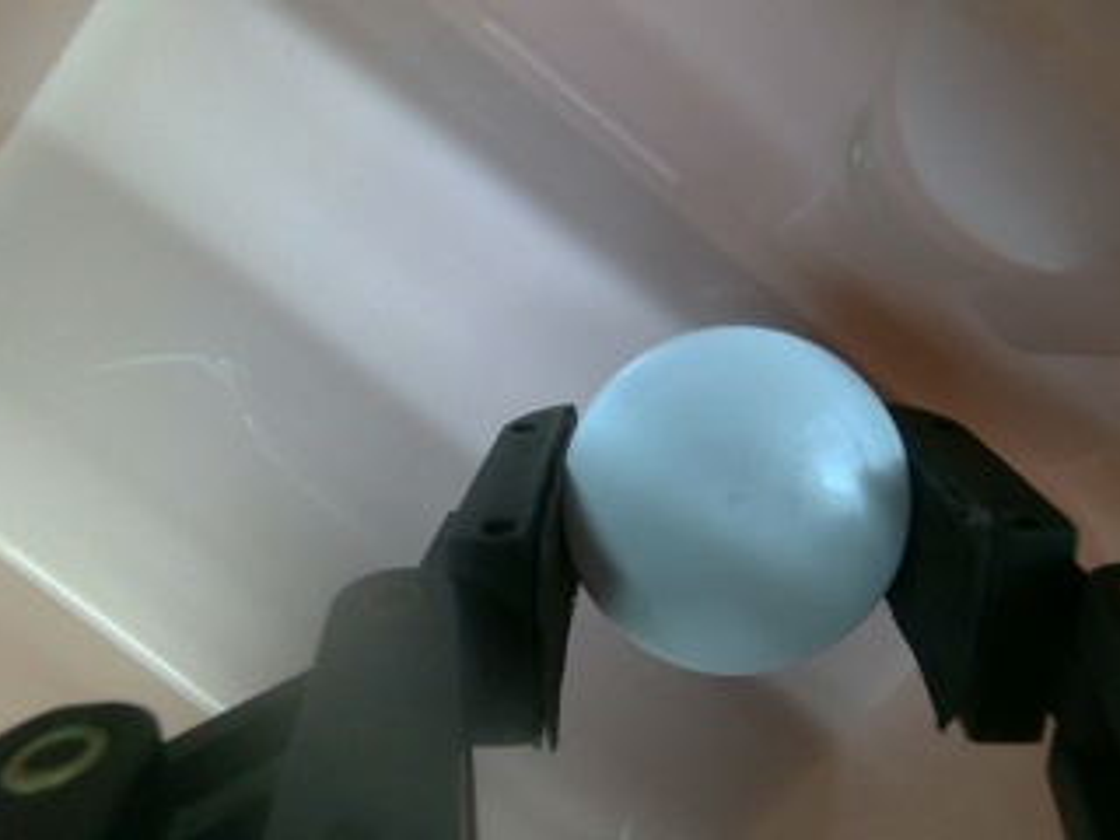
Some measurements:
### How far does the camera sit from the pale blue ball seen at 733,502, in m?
0.085

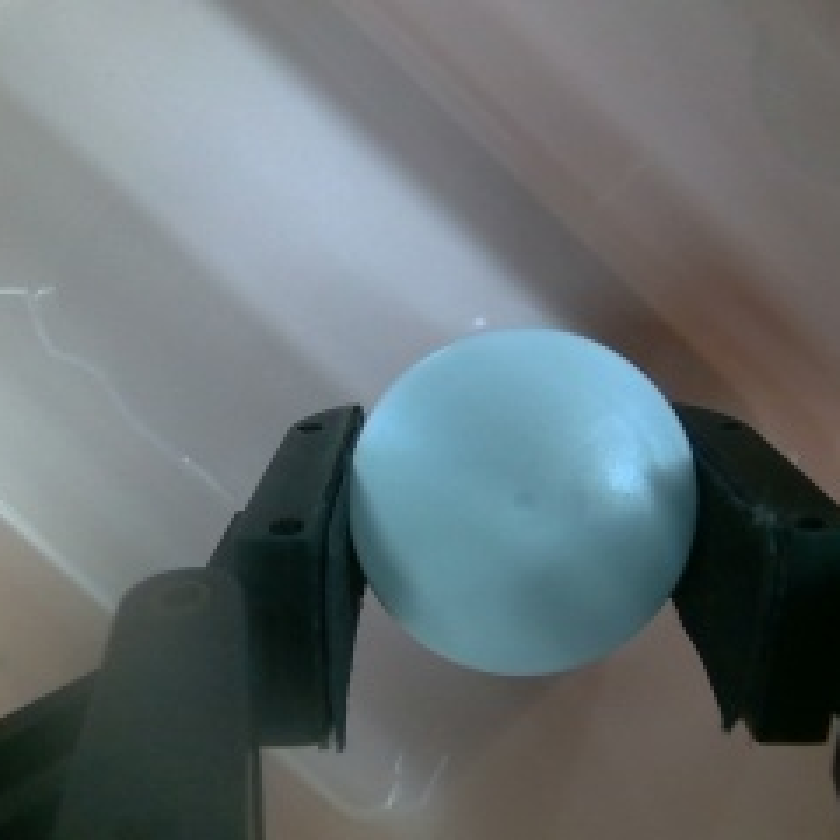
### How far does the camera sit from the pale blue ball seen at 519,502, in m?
0.085

